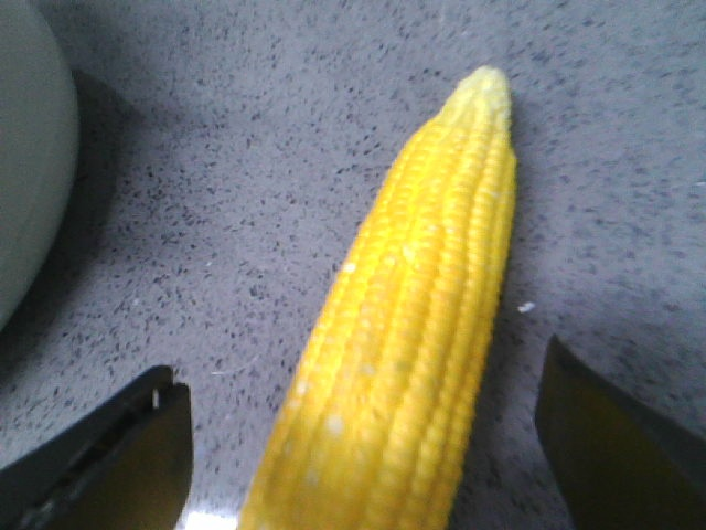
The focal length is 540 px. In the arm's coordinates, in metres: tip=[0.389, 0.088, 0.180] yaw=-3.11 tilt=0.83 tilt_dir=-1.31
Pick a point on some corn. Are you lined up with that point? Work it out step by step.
Corn: pixel (368, 442)
Going straight down, the gripper lands at: (381, 414)
Offset right in the picture ≈ -0.003 m
Offset up in the picture ≈ -0.007 m
Picture right, in the arm's axes = (cos(yaw), sin(yaw)) = (cos(-3.11), sin(-3.11)) = (-1.000, -0.032)
Picture up, in the arm's axes = (-sin(yaw), cos(yaw)) = (0.032, -1.000)
Move = offset right × picture right + offset up × picture up = -0.003 × (-1.000, -0.032) + (-0.007) × (0.032, -1.000) = (0.003, 0.007) m
New position = tip + move = (0.389, 0.088) + (0.003, 0.007) = (0.392, 0.095) m
Distance to move = √(0.003² + 0.007²) = 0.008 m
Lined up (within 0.02 m)? 0.008 < 0.02, so yes
